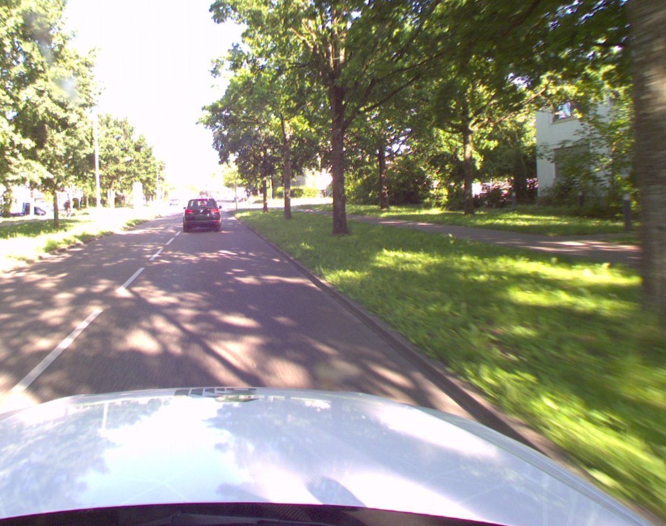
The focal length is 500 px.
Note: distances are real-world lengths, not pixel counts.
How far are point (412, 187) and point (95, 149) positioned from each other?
28.9 m

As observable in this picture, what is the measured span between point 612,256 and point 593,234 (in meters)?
4.49

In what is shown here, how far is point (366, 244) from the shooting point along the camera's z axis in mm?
14131

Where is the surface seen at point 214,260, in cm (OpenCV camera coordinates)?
(-292, -2, 1207)

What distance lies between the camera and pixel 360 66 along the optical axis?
8.45m

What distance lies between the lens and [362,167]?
46977 millimetres

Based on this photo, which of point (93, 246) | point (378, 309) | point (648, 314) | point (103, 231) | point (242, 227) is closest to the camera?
point (648, 314)

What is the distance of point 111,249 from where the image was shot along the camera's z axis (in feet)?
50.2

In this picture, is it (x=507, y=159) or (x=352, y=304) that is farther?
(x=507, y=159)

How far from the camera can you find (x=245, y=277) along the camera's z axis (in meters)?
9.83

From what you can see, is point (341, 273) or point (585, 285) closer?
point (585, 285)

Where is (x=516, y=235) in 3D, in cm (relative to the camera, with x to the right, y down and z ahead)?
(512, -92, 1659)

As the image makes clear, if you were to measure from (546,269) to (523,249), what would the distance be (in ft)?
8.27

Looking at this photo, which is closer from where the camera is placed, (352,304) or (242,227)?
(352,304)

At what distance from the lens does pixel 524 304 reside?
6.79 metres

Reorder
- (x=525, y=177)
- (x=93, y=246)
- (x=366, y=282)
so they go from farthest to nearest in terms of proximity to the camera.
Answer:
1. (x=525, y=177)
2. (x=93, y=246)
3. (x=366, y=282)

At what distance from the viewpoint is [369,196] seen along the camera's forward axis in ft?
156

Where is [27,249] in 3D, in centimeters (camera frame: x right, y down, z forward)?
(-906, -29, 1341)

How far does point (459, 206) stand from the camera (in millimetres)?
34500

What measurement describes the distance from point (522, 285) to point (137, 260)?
853 cm

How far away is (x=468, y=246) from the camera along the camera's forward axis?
12867 millimetres

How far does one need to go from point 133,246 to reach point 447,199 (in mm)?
23120

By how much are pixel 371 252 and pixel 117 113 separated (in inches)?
1641
